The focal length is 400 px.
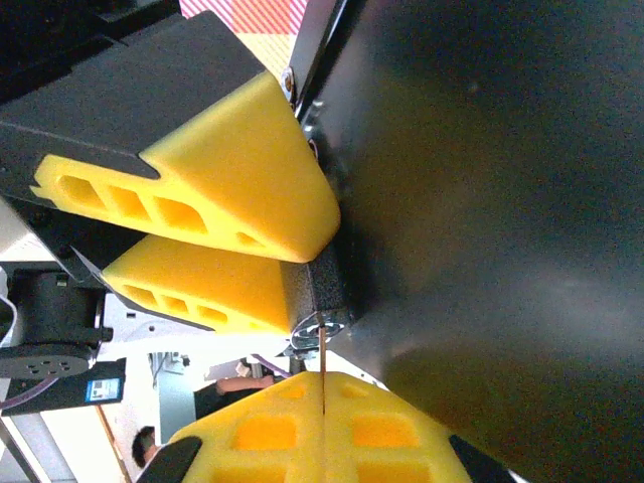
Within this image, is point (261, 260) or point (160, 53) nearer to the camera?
point (160, 53)

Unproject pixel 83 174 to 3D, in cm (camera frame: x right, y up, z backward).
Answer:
(-4.6, 1.3, -7.7)

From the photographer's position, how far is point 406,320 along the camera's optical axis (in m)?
0.070

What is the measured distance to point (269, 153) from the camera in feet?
0.260

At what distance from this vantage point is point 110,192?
0.079 metres

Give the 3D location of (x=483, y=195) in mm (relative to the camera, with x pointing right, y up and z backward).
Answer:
(21, 6, -49)

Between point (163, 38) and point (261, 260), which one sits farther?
point (261, 260)

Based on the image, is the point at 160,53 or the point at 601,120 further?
the point at 160,53

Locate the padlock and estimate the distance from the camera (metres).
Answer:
[324,292], 0.089 metres

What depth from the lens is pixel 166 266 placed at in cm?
11.5

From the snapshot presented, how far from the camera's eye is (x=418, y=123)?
6.1 cm

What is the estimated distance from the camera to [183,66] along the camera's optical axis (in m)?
0.082

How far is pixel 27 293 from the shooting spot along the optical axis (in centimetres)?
35.5

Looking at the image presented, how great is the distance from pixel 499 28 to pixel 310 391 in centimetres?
6.8

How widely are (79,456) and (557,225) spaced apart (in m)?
4.523

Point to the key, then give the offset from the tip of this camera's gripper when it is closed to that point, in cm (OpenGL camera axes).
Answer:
[322, 352], offset (0.0, 1.0, 0.1)

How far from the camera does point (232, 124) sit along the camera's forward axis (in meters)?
0.075
